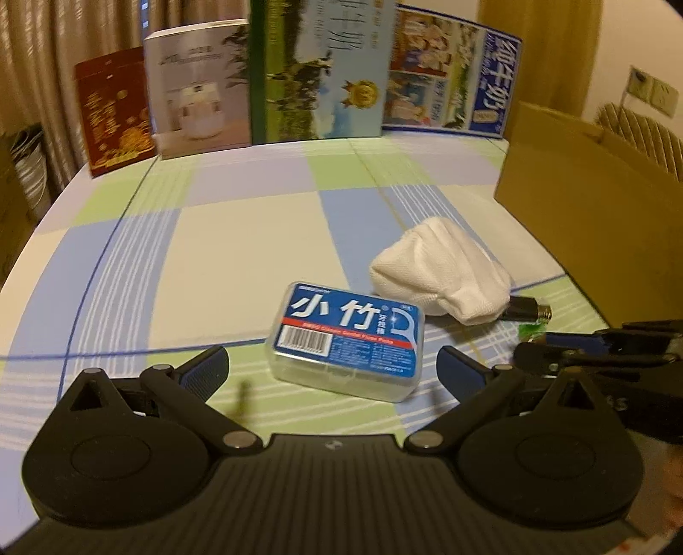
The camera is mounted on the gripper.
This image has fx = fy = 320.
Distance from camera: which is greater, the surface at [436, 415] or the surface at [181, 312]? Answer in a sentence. Of the surface at [436, 415] and the surface at [181, 312], the more remote from the camera is the surface at [181, 312].
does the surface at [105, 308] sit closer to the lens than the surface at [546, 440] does no
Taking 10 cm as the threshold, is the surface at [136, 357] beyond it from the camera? yes
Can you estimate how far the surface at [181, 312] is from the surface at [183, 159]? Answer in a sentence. Measured in 3D, the distance from the surface at [183, 159] to the surface at [181, 312] is 27.7 cm.
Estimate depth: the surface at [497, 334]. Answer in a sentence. The estimated depth of the surface at [497, 334] from the camera is 20.9 cm.
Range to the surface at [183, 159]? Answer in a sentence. The surface at [183, 159] is at a depth of 38.8 cm.
